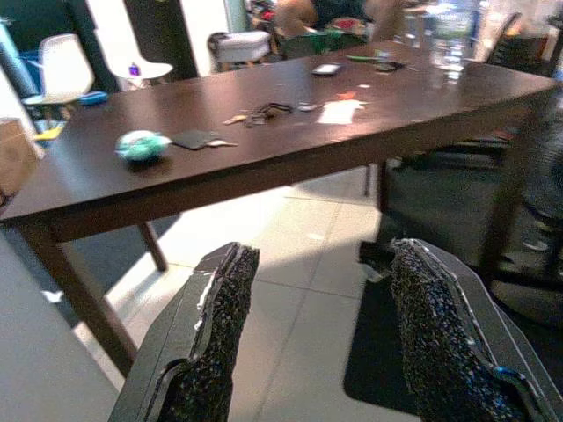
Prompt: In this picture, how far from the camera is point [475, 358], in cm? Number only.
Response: 6.6

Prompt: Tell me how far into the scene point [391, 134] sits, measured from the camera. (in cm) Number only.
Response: 61.4

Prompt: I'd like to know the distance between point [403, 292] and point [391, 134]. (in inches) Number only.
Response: 22.1

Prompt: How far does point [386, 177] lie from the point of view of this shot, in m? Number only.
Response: 1.332

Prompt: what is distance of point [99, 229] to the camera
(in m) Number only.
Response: 0.561

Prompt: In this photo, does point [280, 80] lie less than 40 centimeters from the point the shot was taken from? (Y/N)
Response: N

